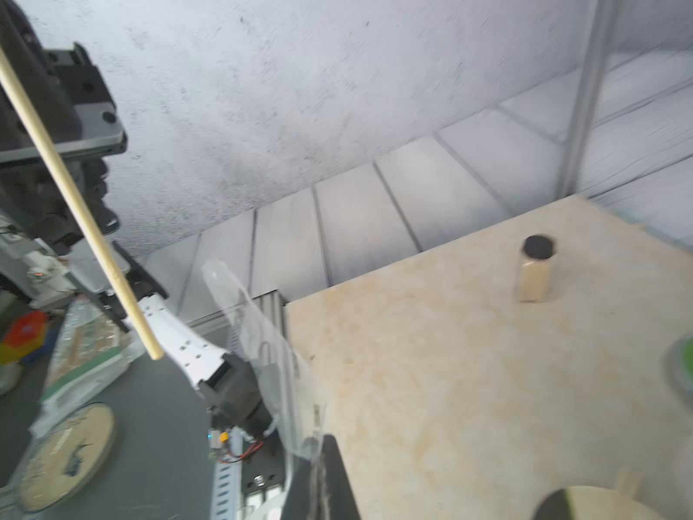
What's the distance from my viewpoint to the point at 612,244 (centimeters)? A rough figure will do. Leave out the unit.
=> 57
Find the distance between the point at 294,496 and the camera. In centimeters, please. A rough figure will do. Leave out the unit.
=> 7
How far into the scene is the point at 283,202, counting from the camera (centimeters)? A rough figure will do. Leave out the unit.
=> 58
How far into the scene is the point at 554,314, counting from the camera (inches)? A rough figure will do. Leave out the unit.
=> 19
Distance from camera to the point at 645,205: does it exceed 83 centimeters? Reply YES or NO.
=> NO
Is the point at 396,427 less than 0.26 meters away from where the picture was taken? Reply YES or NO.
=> NO
